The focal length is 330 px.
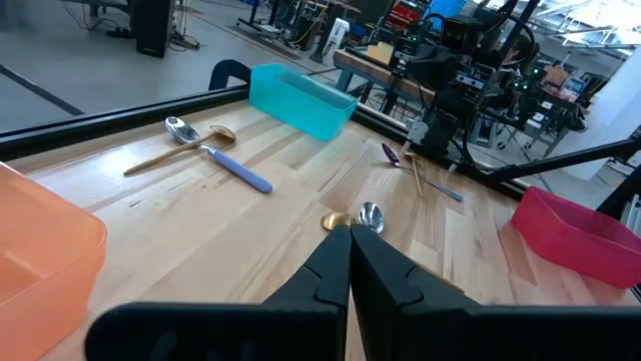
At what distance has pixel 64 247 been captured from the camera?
194 mm

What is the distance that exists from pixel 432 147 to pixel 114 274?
630 mm

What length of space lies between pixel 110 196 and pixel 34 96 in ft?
7.19

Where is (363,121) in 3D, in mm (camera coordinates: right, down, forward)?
(92, -141, 746)

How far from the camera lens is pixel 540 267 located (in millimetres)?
473

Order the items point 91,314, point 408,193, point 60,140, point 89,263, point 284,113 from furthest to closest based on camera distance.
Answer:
point 284,113
point 408,193
point 60,140
point 91,314
point 89,263

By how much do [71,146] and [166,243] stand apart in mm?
163

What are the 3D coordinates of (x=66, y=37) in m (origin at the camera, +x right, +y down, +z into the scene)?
(-2.162, -1.230, 2.709)

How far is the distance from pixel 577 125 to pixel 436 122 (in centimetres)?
119.9

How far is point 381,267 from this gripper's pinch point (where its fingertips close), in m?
0.04

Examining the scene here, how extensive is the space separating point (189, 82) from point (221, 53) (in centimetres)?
127.7

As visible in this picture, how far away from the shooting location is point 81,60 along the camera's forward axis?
2451 mm

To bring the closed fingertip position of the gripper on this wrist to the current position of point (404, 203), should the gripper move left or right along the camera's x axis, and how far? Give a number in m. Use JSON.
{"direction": "right", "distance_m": 0.113}

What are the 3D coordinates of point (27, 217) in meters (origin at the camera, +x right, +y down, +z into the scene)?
(-0.177, 0.020, 0.192)

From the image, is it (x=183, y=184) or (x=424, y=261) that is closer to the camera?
(x=183, y=184)

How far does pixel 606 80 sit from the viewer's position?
3.86 m

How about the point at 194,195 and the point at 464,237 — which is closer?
the point at 194,195

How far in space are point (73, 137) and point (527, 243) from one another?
0.64 meters

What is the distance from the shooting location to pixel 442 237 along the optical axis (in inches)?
17.52

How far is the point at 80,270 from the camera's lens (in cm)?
17.3

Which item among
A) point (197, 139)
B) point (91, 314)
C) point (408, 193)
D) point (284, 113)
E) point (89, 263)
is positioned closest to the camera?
point (89, 263)

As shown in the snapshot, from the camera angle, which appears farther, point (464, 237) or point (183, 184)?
point (464, 237)

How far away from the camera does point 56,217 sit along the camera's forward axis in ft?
0.62

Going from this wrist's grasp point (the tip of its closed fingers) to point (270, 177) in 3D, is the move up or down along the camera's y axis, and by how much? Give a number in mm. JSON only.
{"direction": "up", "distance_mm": 26}

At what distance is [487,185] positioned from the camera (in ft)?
2.28

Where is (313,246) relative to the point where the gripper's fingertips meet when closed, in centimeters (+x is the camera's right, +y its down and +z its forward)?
(-1.9, 4.6, 22.8)

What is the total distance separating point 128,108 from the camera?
0.40 metres
